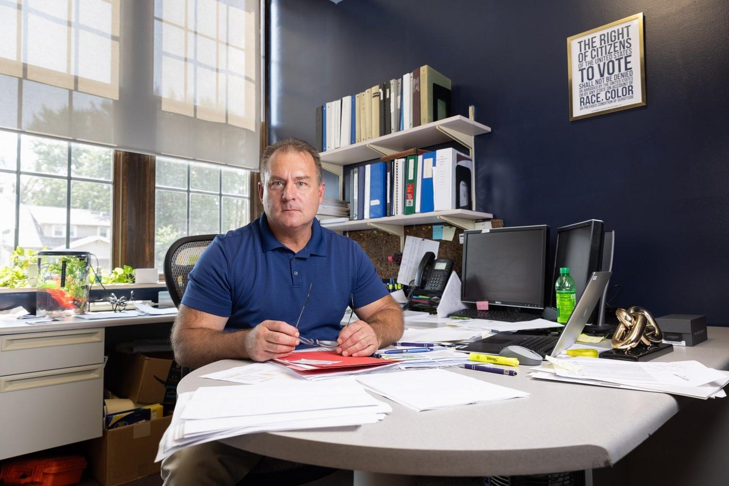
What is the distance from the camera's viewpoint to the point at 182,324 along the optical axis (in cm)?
125

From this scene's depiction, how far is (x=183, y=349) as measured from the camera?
3.90ft

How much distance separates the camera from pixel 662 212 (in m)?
1.70

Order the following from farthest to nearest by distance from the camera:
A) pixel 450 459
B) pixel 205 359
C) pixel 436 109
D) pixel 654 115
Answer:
pixel 436 109
pixel 654 115
pixel 205 359
pixel 450 459

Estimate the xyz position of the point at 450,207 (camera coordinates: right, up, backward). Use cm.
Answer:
(40, 16, -214)

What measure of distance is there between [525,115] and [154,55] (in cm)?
241

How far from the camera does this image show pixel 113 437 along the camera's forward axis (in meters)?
2.08

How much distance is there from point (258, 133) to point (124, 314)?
177 centimetres

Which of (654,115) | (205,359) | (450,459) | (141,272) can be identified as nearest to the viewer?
(450,459)

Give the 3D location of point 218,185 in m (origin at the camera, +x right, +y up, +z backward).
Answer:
(-1.08, 0.42, -3.39)

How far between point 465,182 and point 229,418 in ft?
6.01

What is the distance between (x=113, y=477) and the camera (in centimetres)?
206

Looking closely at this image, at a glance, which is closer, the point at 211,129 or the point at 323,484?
the point at 323,484

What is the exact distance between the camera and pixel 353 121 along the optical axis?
8.79 ft

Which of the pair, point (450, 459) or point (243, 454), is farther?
point (243, 454)

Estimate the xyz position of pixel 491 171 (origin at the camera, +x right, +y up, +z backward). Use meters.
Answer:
(0.62, 0.34, -2.23)

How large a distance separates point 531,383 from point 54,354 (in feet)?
6.68

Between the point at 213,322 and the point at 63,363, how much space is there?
1214mm

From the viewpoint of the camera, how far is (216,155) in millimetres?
3307

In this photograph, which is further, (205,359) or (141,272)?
(141,272)

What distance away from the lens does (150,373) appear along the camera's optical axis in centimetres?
234

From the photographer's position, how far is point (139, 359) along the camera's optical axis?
2393 millimetres

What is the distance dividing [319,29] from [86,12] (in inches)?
57.3
